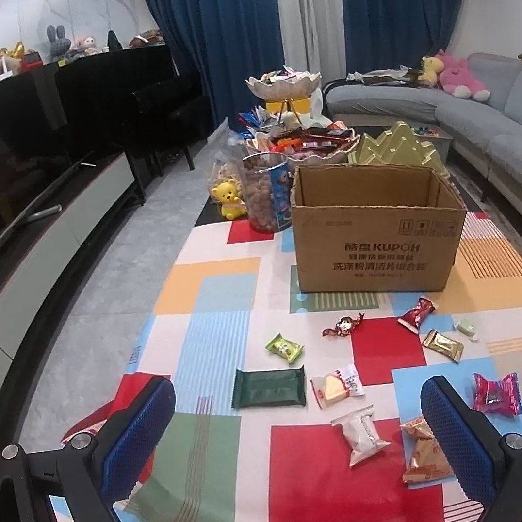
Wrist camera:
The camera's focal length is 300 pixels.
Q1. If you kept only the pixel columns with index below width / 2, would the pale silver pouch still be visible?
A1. No.

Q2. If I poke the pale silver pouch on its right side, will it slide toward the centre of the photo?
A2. Yes.

